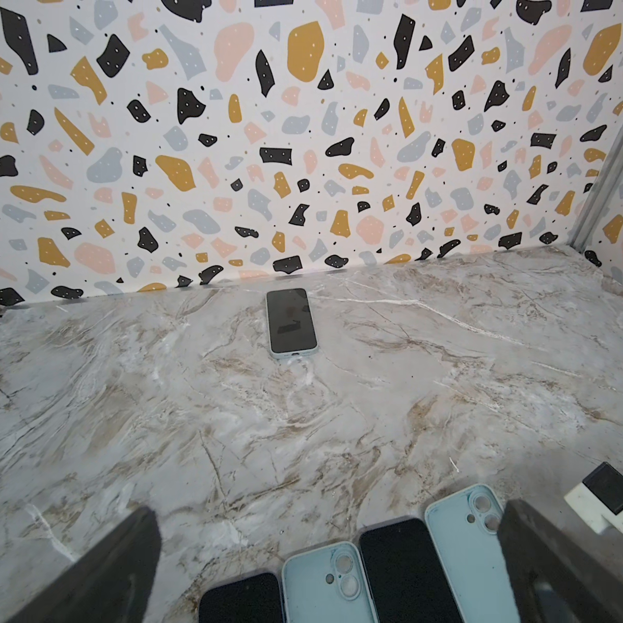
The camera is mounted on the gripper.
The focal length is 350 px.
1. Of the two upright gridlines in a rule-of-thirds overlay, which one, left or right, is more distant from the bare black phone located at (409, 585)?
left
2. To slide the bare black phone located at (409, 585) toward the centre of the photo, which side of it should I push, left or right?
right
